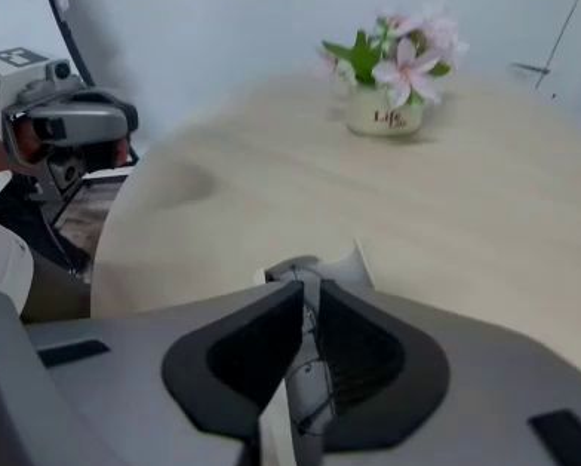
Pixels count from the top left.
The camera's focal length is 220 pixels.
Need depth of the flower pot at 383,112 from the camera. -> 252 millimeters
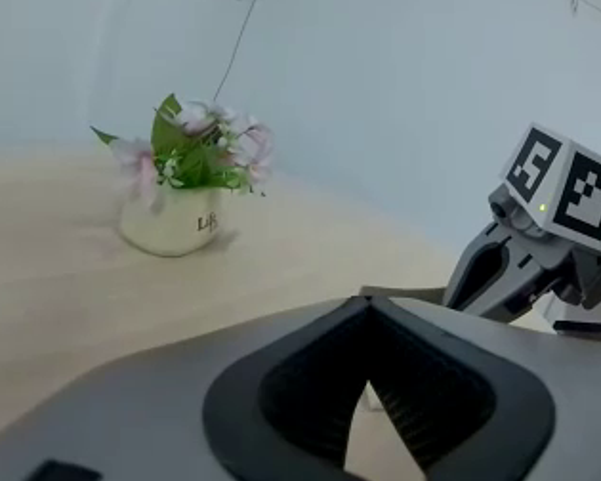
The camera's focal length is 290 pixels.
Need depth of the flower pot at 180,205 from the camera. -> 313 millimeters
